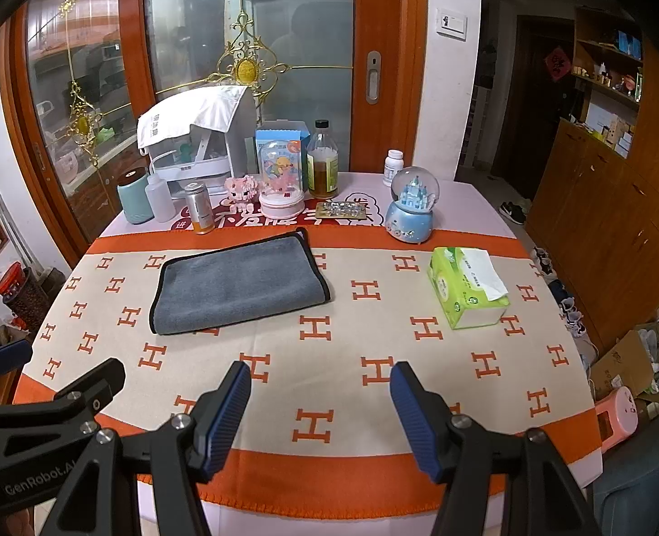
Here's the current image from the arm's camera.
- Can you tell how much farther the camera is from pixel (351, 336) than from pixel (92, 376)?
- 317 millimeters
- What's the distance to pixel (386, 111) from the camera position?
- 714 millimeters
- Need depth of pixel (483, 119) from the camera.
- 2757 millimeters
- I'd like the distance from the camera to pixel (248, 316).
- 411 millimeters
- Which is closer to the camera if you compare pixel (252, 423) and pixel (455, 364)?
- pixel (252, 423)
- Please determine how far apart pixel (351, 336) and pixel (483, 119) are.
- 3644 millimeters
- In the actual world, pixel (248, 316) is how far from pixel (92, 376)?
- 324 millimeters
